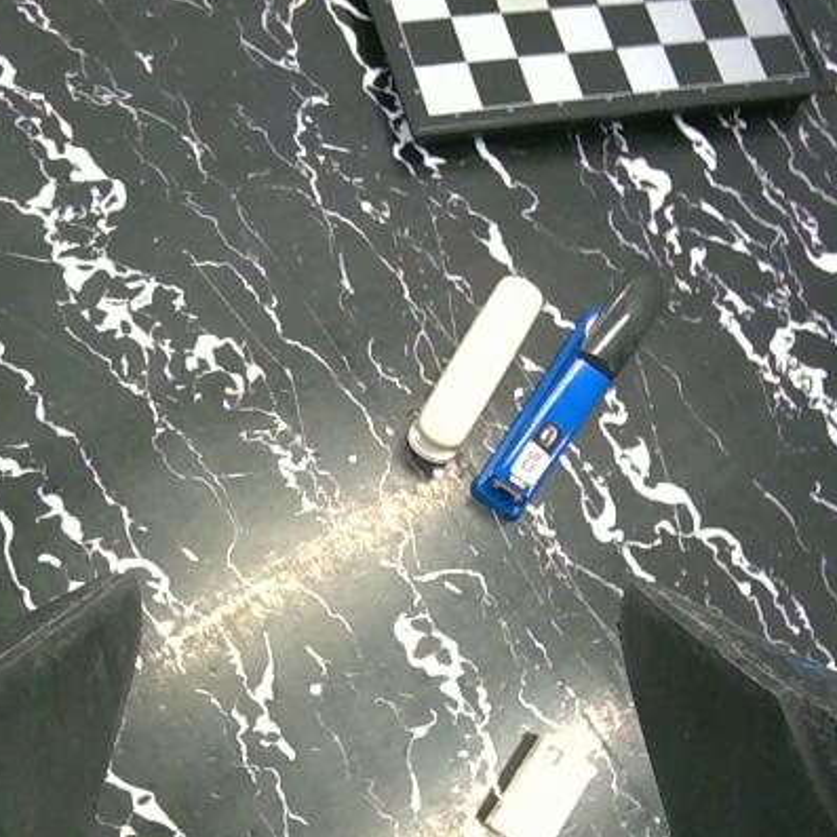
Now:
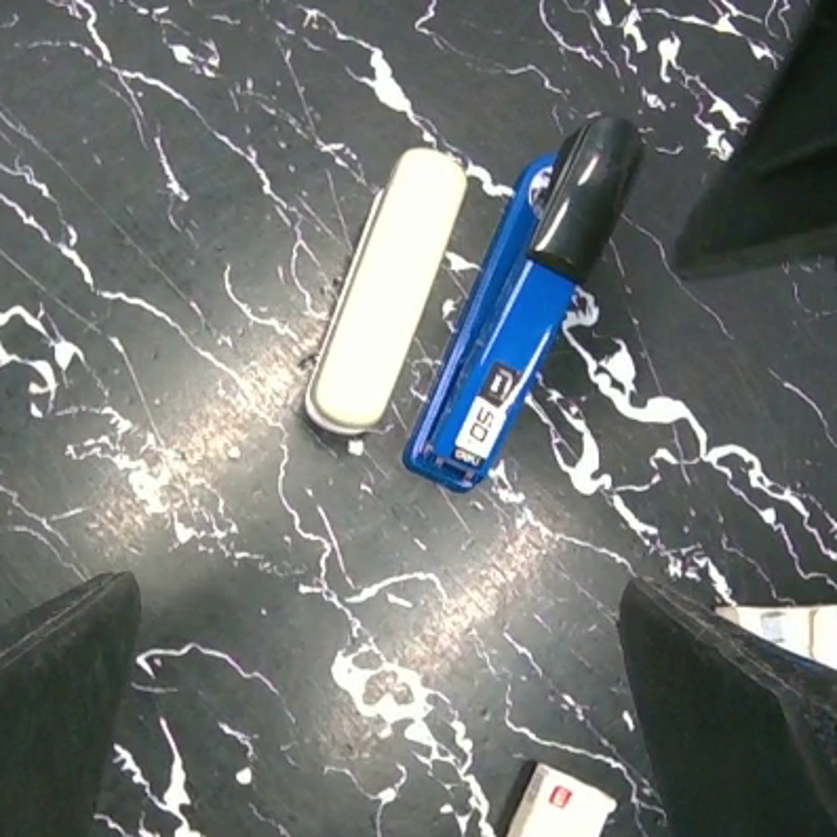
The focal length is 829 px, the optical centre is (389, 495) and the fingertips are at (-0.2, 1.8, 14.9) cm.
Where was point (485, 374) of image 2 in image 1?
[539, 425]
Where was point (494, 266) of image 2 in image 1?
[554, 368]
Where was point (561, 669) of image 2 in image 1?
[567, 667]
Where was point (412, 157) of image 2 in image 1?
[507, 281]
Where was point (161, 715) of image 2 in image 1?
[265, 629]
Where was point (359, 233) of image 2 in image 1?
[463, 333]
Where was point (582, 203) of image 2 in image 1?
[623, 332]
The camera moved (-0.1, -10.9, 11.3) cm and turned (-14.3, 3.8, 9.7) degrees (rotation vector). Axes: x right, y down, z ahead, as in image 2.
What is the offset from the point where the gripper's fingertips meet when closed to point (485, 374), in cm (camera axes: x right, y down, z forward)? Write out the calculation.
Match in image 1: (539, 425)
Lens distortion: small
Without the rotation = (539, 425) rotated by (14.3, -3.8, -9.7) degrees = (457, 189)
Parallax in y = 189 − 374 = -185 px
Pixels from centre = 189 − 495 = -306 px
Depth = (focal length × move down − pixels from centre × move ahead) ÷ parallax = (829 × (-10.9) − (-306) × 11.3) ÷ (-185) = (-9036.1 − (-3457.8)) ÷ (-185) = -5578.3 ÷ (-185) = 30.2 cm
Right of the camera = (x − centre x) × depth ÷ focal length = (485 − 389) × 30.2 ÷ 829 = 3.5 cm
Down from the camera = (y − centre y) × depth ÷ focal length = (374 − 495) × 30.2 ÷ 829 = -4.4 cm
From the fingertips = (right, down, depth) − fingertips = (3.5, -4.4, 30.2) − (-0.2, 1.8, 14.9) = (3.7, -6.2, 15.3) cm
Would the fingertips close on that exact spot? no
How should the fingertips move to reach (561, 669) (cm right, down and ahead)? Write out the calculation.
Match in image 1: (567, 667)
Lens distortion: small
Without the rotation = (567, 667) rotated by (14.3, -3.8, -9.7) degrees = (516, 431)
Parallax in y = 431 − 669 = -238 px
Pixels from centre = 431 − 495 = -64 px
Depth = (focal length × move down − pixels from centre × move ahead) ÷ parallax = (829 × (-10.9) − (-64) × 11.3) ÷ (-238) = (-9036.1 − (-723.2)) ÷ (-238) = -8312.9 ÷ (-238) = 34.9 cm
Right of the camera = (x − centre x) × depth ÷ focal length = (561 − 389) × 34.9 ÷ 829 = 7.2 cm
Down from the camera = (y − centre y) × depth ÷ focal length = (669 − 495) × 34.9 ÷ 829 = 7.3 cm
From the fingertips = (right, down, depth) − fingertips = (7.2, 7.3, 34.9) − (-0.2, 1.8, 14.9) = (7.4, 5.5, 20.0) cm
Would the fingertips close on that exact spot? no
